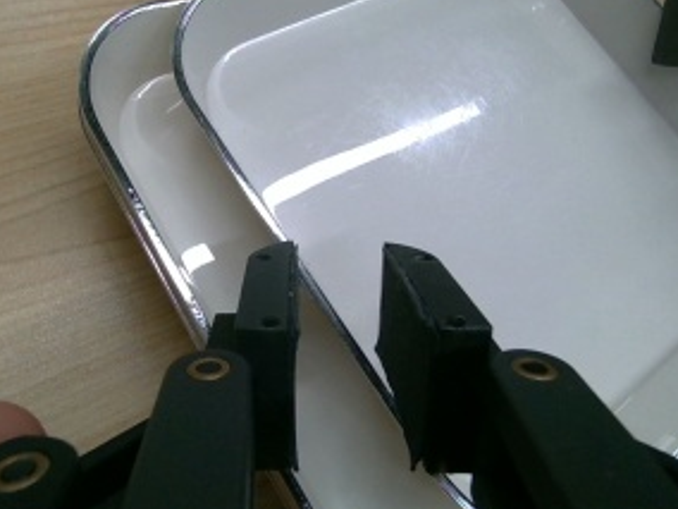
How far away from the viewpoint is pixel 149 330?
0.114m

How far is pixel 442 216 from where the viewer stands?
5.69 inches

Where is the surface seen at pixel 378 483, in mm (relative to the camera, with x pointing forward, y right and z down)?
(112, 8, 50)

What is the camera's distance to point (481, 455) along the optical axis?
7.5 cm

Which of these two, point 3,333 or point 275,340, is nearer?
point 275,340

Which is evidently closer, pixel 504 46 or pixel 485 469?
pixel 485 469

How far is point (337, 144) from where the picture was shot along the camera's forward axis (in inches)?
5.59

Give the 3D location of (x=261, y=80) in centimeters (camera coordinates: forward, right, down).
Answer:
(14.0, -2.1, -4.8)

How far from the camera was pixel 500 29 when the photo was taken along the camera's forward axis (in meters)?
0.181

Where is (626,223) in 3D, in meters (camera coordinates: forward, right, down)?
(0.171, 0.090, -0.010)

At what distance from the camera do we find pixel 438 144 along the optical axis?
0.155 m

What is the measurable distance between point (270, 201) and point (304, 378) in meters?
0.044

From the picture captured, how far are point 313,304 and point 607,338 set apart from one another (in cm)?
9.0

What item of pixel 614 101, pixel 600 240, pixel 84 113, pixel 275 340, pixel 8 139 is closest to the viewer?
pixel 275 340

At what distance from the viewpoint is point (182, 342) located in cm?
11.5

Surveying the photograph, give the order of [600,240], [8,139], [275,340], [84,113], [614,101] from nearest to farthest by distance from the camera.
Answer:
[275,340] → [84,113] → [8,139] → [600,240] → [614,101]

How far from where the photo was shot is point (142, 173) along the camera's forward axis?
0.362 feet

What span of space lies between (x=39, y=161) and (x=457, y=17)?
0.138 meters

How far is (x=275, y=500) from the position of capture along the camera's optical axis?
0.317ft

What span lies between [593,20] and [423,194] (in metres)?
0.104

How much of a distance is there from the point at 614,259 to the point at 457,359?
0.374 ft

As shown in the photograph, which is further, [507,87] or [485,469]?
[507,87]

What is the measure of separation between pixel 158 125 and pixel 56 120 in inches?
1.20
